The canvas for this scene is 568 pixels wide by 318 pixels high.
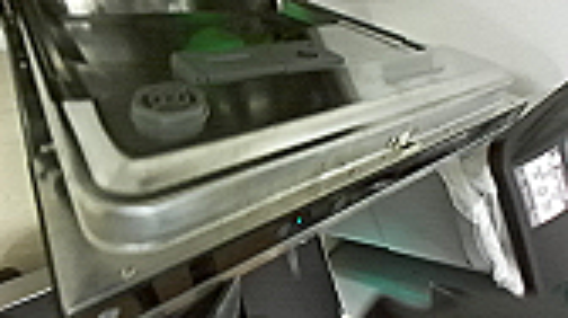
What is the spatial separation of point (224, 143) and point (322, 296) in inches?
25.71

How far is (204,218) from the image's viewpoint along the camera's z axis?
0.143 metres

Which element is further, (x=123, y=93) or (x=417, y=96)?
(x=417, y=96)

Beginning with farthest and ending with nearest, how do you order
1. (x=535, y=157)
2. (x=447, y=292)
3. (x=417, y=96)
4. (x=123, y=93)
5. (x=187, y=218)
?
(x=535, y=157), (x=417, y=96), (x=123, y=93), (x=187, y=218), (x=447, y=292)

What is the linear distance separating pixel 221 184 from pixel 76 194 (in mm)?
79

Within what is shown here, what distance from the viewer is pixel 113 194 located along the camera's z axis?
152 mm

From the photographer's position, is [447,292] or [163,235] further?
[163,235]

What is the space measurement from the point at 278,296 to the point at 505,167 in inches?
19.13

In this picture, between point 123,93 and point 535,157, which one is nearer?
point 123,93

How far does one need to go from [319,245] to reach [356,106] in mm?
547

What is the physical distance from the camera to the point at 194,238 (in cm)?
14.7

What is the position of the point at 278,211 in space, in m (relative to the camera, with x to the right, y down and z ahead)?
(-0.003, 0.028, 0.166)

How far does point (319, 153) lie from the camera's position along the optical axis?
0.186 metres

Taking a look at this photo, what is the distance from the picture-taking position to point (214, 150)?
14.3 centimetres

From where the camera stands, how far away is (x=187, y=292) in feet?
0.582

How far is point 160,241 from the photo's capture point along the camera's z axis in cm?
16.2

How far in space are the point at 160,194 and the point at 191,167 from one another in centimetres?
2.5

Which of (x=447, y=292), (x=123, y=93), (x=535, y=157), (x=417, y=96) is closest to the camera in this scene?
(x=447, y=292)

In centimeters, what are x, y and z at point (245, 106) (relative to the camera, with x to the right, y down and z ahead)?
(-2.5, -3.3, 19.5)

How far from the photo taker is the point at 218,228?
0.147 m

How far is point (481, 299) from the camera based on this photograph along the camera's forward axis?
63 millimetres

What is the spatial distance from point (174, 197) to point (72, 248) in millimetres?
66

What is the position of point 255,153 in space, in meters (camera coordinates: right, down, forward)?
(-0.014, -0.003, 0.153)
